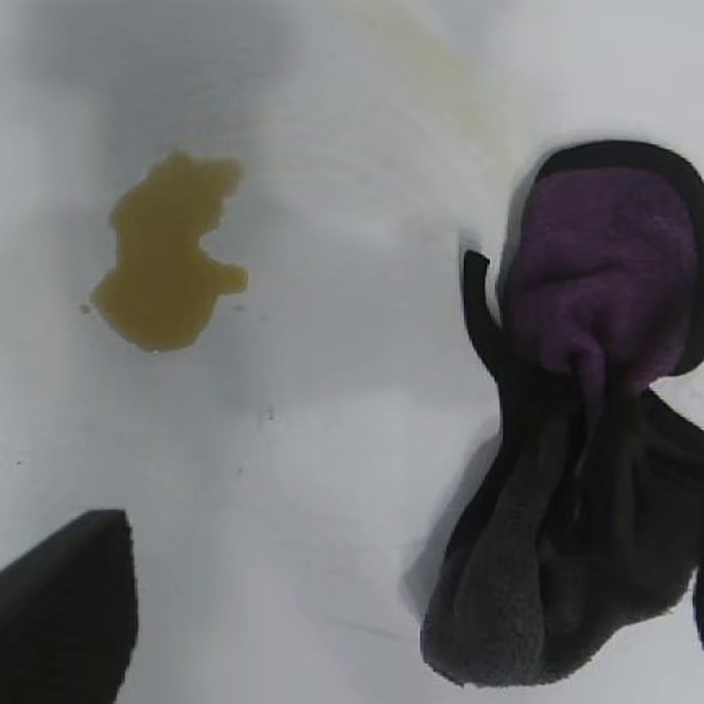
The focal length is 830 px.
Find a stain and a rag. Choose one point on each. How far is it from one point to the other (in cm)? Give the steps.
Stain: at (171, 250), depth ≈ 29.3 cm
Rag: at (589, 471), depth ≈ 24.6 cm
Gap in the image plane ≈ 15.4 cm
Depth gap = 29.3 - 24.6 = 4.7 cm
Straight-line distance = sqrt(gap in the image plane^2 + depth gap^2) = sqrt(15.4^2 + 4.7^2) = 16.1 cm
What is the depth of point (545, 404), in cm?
25.3
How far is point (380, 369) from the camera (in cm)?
27.7
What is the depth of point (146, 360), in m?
0.30
